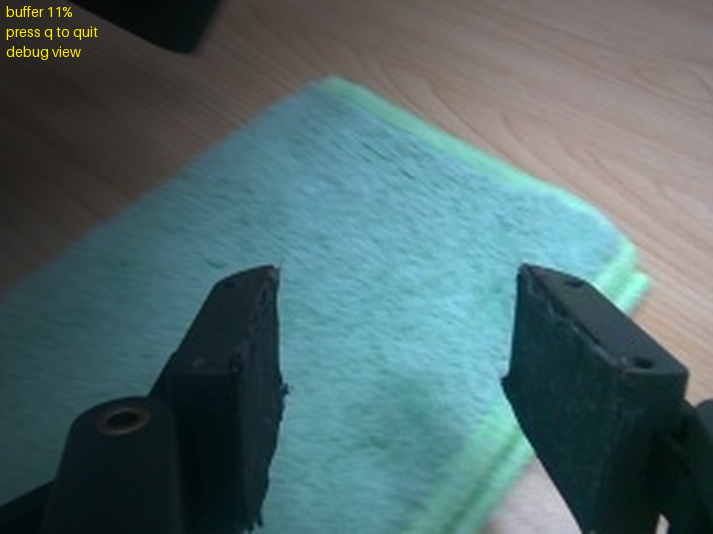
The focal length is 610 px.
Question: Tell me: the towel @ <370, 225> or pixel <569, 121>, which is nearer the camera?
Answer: The towel @ <370, 225>.

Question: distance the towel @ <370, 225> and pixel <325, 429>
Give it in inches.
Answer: 2.4 inches.

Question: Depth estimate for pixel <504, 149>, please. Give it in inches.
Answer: 7.8 inches.

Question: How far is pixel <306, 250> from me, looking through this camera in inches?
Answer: 6.6 inches.

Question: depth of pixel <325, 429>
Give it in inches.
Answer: 5.5 inches.

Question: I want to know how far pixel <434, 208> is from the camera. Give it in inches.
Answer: 6.9 inches.

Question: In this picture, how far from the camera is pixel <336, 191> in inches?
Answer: 7.1 inches.

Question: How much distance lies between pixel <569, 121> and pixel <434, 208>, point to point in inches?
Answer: 2.6 inches.

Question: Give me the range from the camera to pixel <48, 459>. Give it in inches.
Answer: 5.0 inches.

